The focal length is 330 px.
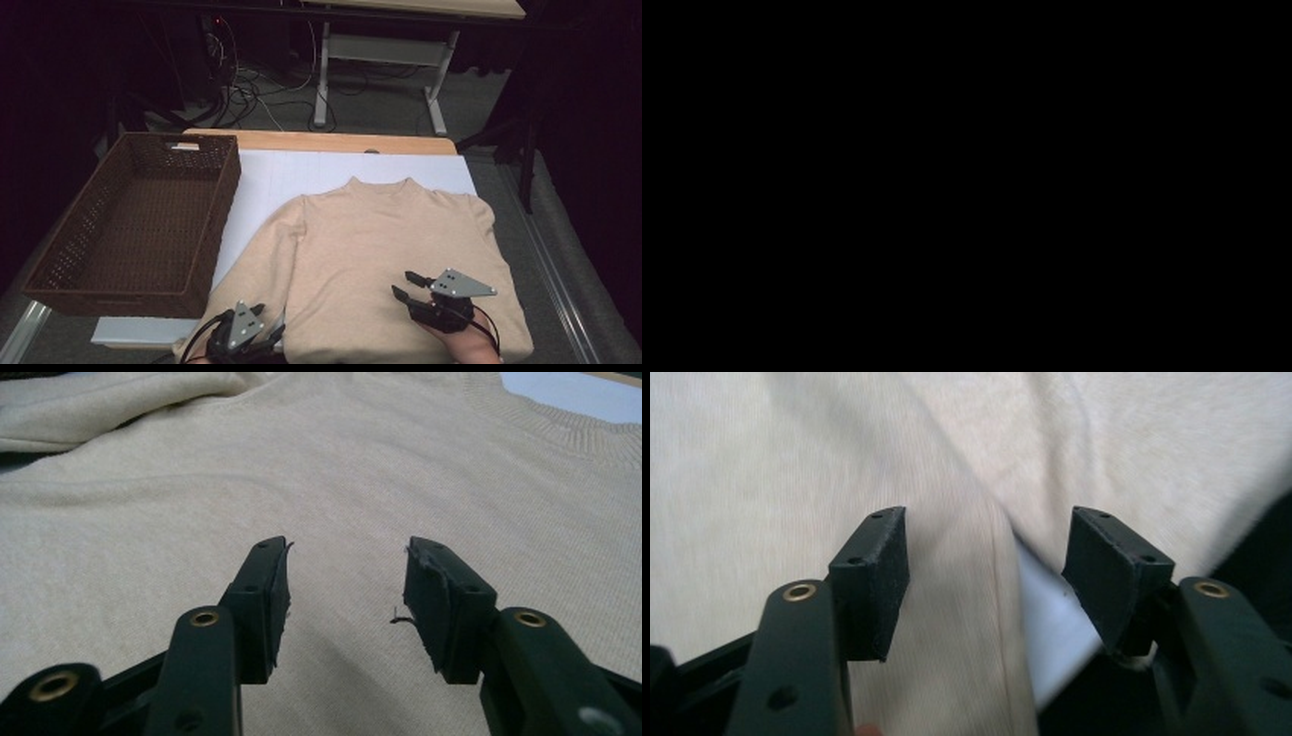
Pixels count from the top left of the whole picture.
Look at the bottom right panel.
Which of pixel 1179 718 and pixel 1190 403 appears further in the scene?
pixel 1190 403

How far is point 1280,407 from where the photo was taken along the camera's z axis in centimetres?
15.8

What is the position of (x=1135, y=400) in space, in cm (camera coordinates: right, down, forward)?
(8.1, -7.6, 16.2)

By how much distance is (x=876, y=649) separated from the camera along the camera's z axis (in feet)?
0.270

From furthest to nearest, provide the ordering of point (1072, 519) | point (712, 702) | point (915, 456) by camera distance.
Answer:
1. point (915, 456)
2. point (1072, 519)
3. point (712, 702)

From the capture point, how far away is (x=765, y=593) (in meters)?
0.122

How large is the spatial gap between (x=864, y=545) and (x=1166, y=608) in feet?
0.241

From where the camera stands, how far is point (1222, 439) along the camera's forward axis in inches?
5.84

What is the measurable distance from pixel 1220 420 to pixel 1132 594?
0.132m

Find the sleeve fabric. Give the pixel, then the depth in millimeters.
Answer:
[953,600], 119 millimeters

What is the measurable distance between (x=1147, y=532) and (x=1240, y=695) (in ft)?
0.294

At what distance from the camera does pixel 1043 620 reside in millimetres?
116

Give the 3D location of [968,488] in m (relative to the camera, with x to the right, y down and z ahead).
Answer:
(-0.001, -0.027, 0.138)

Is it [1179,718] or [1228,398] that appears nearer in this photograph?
[1179,718]

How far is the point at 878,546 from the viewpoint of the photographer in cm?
8.5

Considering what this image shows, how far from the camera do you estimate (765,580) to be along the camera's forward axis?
4.90 inches

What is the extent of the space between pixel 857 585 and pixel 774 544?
76mm

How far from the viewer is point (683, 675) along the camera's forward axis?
6.3 centimetres
